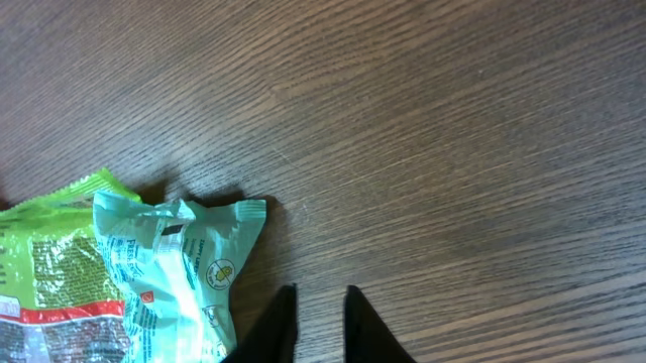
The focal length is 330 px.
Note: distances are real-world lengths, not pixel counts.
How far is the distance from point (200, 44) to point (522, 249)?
0.586 feet

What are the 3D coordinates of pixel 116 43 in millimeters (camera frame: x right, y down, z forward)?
(-113, -76, 180)

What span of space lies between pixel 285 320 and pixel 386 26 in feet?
0.41

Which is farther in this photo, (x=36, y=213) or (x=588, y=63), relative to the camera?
(x=36, y=213)

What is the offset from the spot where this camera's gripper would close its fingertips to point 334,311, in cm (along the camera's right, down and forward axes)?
(0.8, 3.0, 6.7)

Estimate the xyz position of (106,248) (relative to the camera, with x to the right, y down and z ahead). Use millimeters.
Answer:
(-102, 33, 155)

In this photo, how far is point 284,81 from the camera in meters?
0.16

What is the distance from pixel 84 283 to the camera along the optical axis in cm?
17.6

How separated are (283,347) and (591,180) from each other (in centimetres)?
13.3

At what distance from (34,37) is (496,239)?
0.906 feet

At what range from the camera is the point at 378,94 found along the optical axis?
14.5cm

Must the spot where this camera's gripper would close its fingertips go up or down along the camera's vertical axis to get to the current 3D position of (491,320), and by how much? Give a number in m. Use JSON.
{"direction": "down", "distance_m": 0.027}

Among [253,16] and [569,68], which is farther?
[253,16]

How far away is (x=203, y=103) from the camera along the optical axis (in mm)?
169

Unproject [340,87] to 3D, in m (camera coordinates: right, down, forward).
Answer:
(0.009, -0.043, 0.150)

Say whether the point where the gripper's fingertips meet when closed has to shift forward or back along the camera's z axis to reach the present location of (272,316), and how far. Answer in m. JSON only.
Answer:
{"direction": "back", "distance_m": 0.023}

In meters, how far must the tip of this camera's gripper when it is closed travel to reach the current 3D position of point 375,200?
0.07

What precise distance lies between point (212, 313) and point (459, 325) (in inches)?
4.39

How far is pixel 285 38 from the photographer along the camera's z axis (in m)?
0.15

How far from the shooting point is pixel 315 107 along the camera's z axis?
0.504ft

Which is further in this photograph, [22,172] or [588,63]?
[22,172]

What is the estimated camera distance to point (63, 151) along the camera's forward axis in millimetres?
199

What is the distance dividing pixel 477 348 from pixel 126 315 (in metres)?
0.17

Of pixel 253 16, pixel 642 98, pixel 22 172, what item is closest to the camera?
pixel 642 98

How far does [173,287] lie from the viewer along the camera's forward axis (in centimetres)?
15.1

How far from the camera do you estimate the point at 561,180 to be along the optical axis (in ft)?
0.43

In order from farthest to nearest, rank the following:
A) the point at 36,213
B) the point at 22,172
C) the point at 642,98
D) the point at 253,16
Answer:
the point at 22,172 > the point at 36,213 > the point at 253,16 > the point at 642,98
